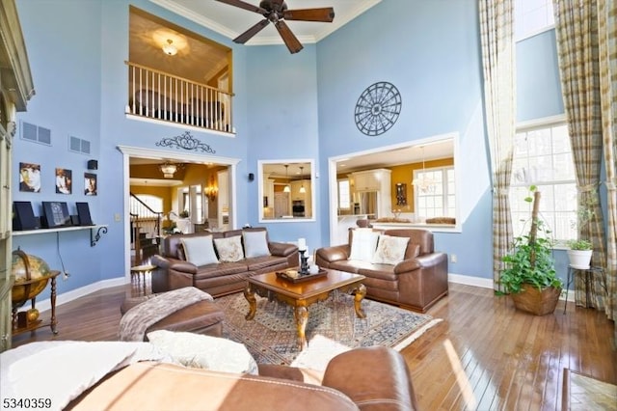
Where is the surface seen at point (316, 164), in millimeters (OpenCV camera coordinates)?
(193, -963, 6219)

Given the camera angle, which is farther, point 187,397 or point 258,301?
point 258,301

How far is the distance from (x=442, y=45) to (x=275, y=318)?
4.84 meters

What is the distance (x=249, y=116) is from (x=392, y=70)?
3.31 m

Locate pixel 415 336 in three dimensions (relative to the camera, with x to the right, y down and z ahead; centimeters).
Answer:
(100, 121, 245)

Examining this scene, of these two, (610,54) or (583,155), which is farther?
(583,155)

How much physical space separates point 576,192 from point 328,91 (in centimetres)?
471

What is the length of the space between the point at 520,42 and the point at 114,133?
633cm

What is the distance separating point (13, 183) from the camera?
117 inches

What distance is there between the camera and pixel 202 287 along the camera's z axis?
346 centimetres

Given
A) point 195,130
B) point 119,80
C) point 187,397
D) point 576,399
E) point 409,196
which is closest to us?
point 187,397

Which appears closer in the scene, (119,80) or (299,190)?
(119,80)

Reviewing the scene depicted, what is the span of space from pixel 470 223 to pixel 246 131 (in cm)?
497

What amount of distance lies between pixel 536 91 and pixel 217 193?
7407 mm

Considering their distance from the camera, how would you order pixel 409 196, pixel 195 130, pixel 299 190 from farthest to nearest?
pixel 299 190, pixel 409 196, pixel 195 130

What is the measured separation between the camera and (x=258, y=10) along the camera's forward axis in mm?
3312

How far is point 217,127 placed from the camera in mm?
5930

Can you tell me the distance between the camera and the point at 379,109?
5164 millimetres

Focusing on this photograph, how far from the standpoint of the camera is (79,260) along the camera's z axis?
12.6ft

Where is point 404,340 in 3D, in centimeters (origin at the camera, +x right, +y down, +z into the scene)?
(86, 121, 238)

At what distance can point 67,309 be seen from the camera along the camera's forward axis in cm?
327

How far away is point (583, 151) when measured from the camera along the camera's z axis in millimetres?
3027

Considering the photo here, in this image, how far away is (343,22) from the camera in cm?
576
